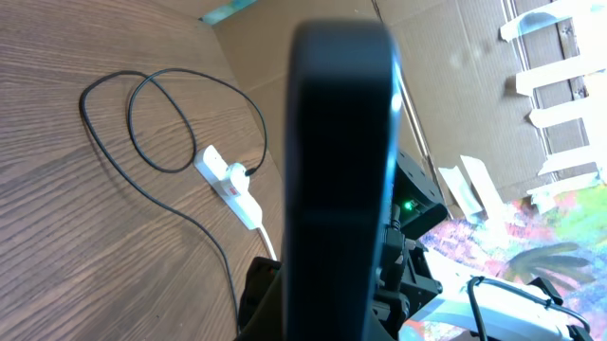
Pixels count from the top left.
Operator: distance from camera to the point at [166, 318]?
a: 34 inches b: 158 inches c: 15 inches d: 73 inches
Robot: c
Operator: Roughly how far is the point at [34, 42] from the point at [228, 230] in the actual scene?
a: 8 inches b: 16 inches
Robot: b
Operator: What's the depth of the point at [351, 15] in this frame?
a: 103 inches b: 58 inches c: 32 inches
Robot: c
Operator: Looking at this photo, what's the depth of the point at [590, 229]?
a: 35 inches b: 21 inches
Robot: a
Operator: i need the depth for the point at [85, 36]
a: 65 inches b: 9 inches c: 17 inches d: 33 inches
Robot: c
